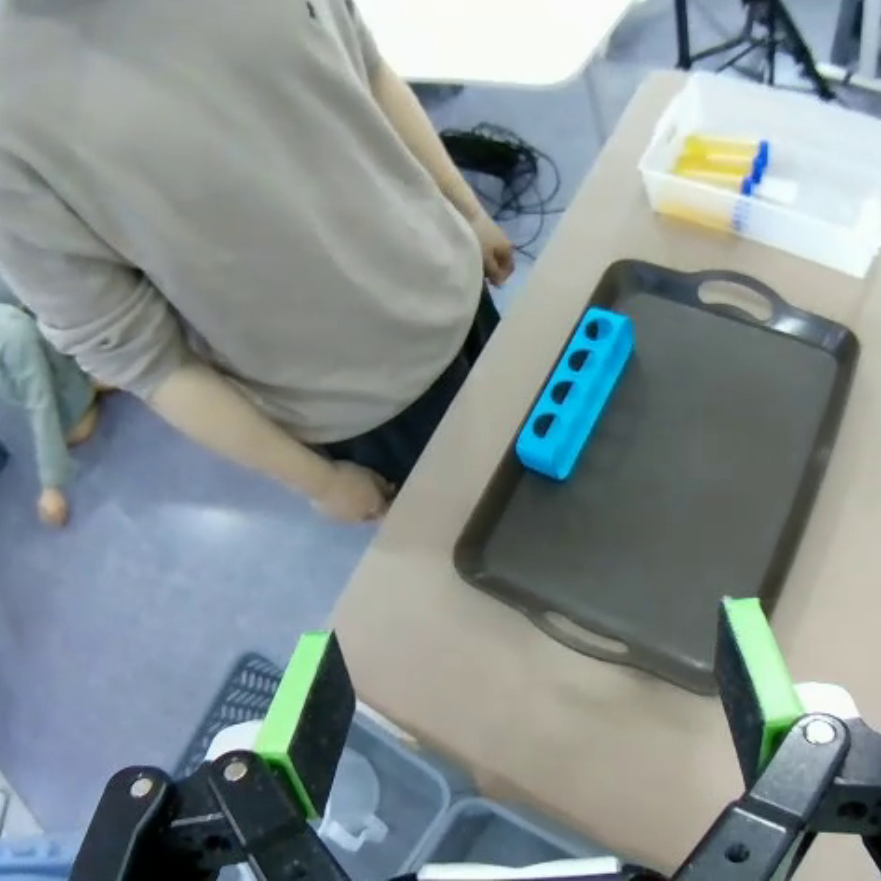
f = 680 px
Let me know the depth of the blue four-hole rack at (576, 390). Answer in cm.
63.5cm
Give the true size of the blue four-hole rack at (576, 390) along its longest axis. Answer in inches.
7.0in
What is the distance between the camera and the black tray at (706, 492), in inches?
23.9in
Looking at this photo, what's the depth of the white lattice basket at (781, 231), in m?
0.665m
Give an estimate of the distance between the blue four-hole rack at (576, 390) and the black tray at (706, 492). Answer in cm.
15.7cm
